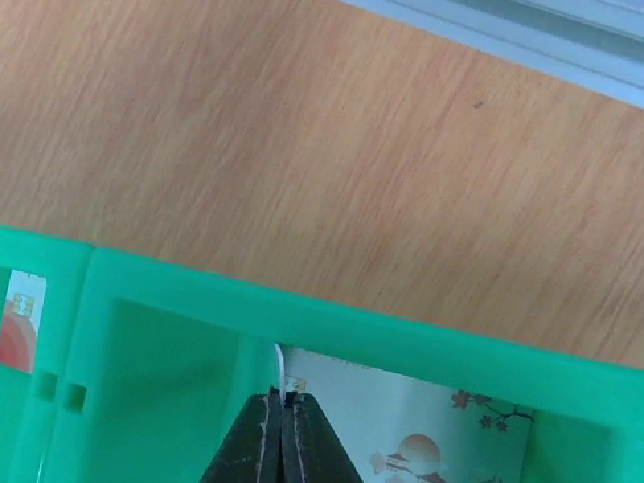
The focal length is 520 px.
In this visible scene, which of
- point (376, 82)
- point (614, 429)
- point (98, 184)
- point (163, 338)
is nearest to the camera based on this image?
point (614, 429)

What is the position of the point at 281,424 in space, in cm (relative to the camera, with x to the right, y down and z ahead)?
(-0.7, 2.9, 8.2)

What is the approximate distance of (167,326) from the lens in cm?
13.6

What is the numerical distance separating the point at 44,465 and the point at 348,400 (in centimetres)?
9.2

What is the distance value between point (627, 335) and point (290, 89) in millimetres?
136

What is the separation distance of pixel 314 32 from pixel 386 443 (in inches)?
5.74

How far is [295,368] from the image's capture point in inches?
6.91

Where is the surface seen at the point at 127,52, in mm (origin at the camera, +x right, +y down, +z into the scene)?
(-83, -81, 214)

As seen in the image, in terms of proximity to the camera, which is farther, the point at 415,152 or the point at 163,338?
the point at 415,152

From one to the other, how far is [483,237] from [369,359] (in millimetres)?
87

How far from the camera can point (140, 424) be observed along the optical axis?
13.2 cm

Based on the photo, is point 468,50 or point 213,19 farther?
point 213,19

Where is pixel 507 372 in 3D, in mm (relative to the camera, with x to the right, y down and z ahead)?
(32, 23, 93)

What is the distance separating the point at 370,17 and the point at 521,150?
0.071 m

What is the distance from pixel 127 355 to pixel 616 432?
101mm

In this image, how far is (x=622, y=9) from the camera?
0.667ft

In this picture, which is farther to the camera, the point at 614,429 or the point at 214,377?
the point at 214,377

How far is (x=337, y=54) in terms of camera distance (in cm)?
18.9

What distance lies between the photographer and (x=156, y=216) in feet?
0.667

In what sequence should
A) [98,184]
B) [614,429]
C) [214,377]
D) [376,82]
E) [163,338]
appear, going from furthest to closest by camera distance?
[98,184] > [376,82] > [214,377] > [163,338] > [614,429]

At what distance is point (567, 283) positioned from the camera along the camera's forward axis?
0.164 meters

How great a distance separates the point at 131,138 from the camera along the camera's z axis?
0.689 feet

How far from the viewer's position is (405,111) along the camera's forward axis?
0.181 metres
